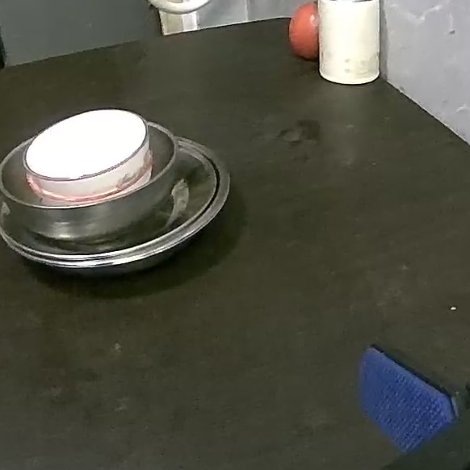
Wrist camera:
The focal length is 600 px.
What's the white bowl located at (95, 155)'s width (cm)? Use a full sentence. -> The breadth of the white bowl located at (95, 155) is about 8.4 cm.
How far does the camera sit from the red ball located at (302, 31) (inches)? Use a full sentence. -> The red ball located at (302, 31) sits 25.1 in from the camera.
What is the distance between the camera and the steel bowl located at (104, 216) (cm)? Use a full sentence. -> From the lens, the steel bowl located at (104, 216) is about 36.6 cm away.
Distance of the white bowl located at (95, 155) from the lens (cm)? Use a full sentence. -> From where the picture was taken, the white bowl located at (95, 155) is about 38.3 cm away.
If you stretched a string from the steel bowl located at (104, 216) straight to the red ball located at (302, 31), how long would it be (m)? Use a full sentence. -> From the steel bowl located at (104, 216) to the red ball located at (302, 31) it is 0.386 m.
